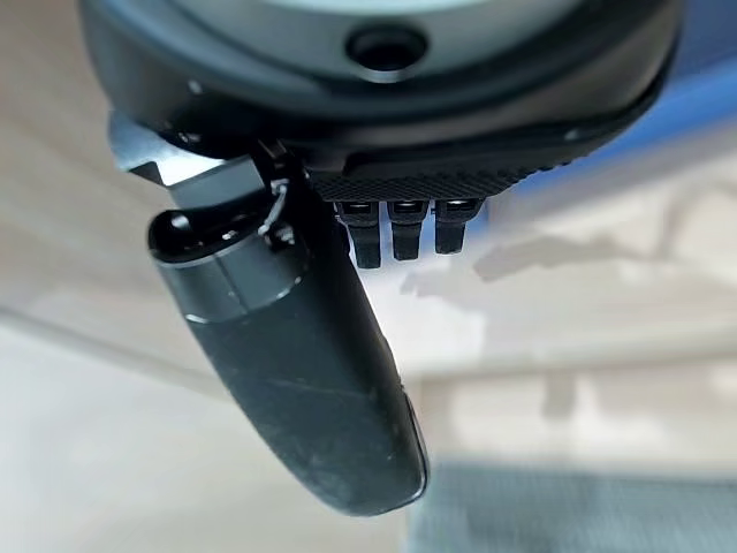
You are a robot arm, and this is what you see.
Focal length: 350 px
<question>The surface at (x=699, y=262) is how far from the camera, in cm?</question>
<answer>~20.3 centimetres</answer>
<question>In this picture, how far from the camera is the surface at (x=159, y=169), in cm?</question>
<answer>~5.4 centimetres</answer>
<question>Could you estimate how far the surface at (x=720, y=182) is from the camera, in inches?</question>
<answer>~7.3 inches</answer>
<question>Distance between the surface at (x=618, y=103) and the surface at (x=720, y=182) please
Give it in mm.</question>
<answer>~210 millimetres</answer>
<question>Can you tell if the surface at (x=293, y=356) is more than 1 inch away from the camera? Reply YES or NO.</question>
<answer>YES</answer>
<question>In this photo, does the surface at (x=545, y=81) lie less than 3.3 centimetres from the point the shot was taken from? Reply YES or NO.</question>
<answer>NO</answer>
